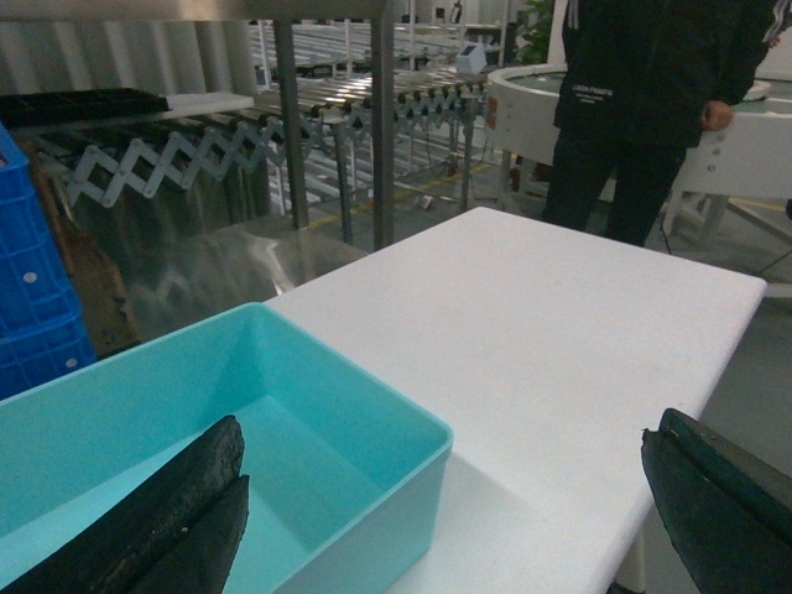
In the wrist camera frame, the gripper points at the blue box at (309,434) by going down.
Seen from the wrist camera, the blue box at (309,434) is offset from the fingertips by 3.7 inches to the left.
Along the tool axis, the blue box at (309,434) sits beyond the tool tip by 9.9 inches.
